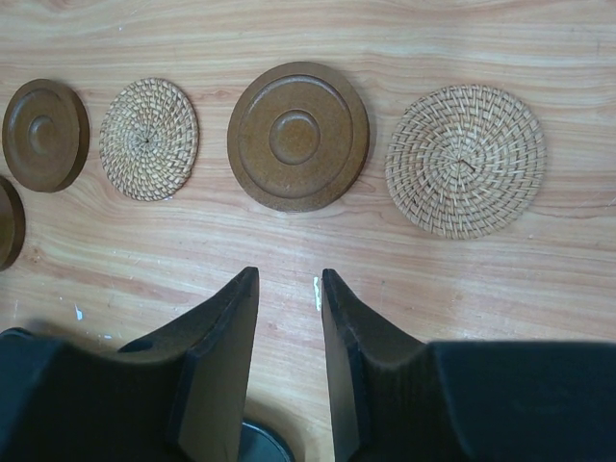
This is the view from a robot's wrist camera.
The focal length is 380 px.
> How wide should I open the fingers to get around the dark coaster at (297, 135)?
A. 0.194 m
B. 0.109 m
B
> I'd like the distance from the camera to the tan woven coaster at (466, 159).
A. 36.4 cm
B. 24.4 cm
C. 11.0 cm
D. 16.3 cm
B
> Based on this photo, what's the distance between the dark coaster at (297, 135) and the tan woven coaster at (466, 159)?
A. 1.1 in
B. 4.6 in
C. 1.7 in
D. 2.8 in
B
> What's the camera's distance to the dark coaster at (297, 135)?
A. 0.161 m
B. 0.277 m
B
